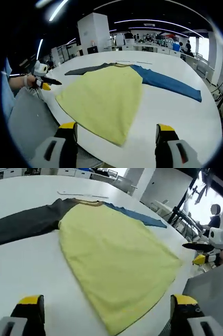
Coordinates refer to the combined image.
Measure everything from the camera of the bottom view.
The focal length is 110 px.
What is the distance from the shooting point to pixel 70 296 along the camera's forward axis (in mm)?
145

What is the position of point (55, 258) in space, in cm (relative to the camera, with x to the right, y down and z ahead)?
(-10.2, 1.2, 18.0)

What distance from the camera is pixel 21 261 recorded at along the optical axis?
142 millimetres

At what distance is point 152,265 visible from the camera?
27.6 cm

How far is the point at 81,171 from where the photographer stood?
1882mm

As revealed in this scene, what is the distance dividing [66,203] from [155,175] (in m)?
5.70

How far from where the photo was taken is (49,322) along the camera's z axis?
4.11 inches

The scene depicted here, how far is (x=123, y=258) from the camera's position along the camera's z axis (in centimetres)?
24.9

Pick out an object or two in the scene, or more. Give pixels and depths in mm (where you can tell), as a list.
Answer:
- blue sleeve (139, 215): 552 mm
- dark grey sleeve (8, 232)

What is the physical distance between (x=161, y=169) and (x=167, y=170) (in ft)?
1.00

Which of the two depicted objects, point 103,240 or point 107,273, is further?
point 103,240

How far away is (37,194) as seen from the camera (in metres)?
0.33

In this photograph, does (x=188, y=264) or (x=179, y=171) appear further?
(x=179, y=171)

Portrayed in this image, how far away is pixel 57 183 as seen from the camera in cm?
52.1

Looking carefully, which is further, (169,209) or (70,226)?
(169,209)

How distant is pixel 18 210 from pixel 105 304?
352 mm

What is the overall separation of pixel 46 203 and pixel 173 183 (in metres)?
5.46

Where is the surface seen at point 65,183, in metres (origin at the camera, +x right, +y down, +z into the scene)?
(-0.293, -0.439, 0.558)
